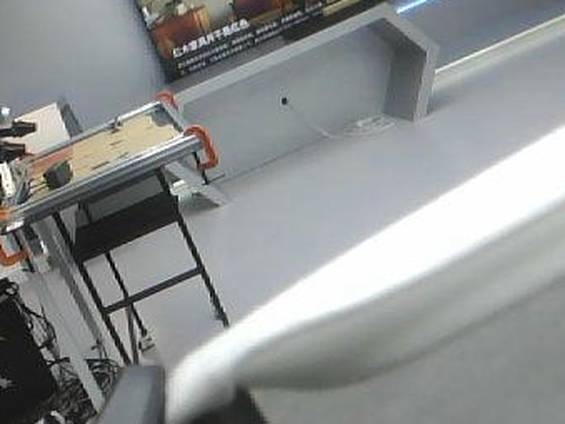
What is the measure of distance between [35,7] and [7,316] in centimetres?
261.1

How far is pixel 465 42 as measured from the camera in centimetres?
554.5

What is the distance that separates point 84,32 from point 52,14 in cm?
21.7

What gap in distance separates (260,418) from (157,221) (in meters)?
2.75

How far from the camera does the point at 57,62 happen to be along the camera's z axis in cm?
492.9

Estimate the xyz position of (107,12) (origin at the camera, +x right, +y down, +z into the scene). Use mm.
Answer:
(-1063, -1219, 4933)

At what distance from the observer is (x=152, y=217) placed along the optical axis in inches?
111.02

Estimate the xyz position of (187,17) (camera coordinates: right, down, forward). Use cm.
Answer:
(-58.0, -119.2, 500.8)

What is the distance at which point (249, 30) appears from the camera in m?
5.12

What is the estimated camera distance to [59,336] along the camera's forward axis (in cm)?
291.6

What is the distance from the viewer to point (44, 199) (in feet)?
8.09

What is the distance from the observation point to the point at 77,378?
2.98m

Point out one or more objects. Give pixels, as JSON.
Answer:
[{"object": "T-shirt", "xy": [450, 266]}]

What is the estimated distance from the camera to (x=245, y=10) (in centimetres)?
508.7
